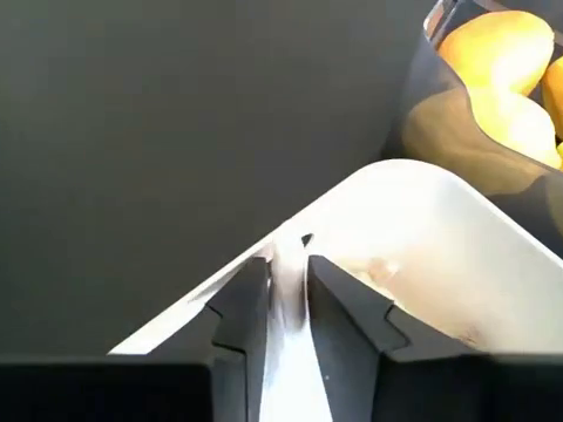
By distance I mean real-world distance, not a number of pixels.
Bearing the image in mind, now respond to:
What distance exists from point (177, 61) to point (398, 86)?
0.499 ft

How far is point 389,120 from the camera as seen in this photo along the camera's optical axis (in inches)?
9.59

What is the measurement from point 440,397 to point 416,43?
287 mm

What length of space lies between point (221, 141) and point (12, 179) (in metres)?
0.12

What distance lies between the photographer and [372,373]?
5.9 cm

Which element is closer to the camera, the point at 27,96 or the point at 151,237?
the point at 151,237

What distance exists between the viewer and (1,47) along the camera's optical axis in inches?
10.32

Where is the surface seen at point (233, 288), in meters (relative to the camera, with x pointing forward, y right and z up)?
(0.078, -0.010, -0.016)

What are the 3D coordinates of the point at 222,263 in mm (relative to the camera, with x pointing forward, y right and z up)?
(193, -31, -27)

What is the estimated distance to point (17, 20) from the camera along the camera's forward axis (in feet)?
0.91

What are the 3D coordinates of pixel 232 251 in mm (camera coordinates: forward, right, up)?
(196, -26, -21)

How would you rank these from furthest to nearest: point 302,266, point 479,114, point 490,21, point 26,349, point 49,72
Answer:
1. point 49,72
2. point 490,21
3. point 479,114
4. point 26,349
5. point 302,266

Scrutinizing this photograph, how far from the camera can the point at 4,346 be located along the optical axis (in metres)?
0.17

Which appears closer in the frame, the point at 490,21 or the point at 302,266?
the point at 302,266

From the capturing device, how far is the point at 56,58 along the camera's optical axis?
259 mm

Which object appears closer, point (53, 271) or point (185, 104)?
point (53, 271)

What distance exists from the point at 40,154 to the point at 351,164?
0.19 m

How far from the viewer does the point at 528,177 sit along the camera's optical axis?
0.613ft

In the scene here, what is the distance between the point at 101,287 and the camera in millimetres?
183

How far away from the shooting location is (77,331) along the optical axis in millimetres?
173

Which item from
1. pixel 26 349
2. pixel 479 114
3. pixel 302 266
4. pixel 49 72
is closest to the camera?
pixel 302 266

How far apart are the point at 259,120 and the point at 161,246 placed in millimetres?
101

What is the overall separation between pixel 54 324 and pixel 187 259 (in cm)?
6.9
